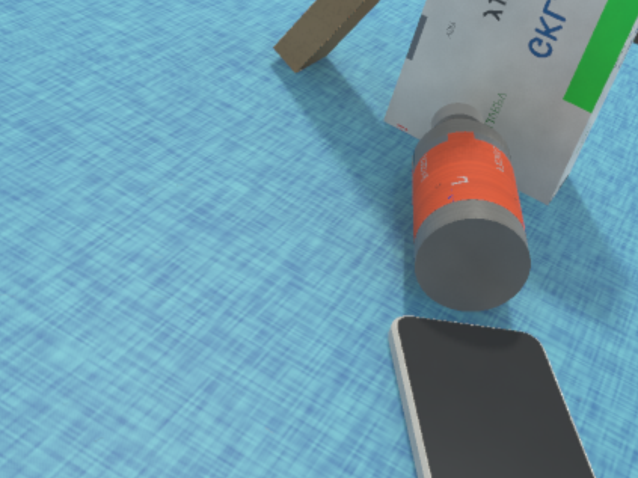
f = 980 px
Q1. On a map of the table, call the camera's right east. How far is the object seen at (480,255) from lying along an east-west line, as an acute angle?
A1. 86 degrees

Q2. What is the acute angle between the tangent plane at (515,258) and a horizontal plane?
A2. 90 degrees

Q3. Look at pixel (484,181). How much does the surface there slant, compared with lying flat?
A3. 2 degrees

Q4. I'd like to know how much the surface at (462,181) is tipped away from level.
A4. 26 degrees

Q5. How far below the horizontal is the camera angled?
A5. 35 degrees

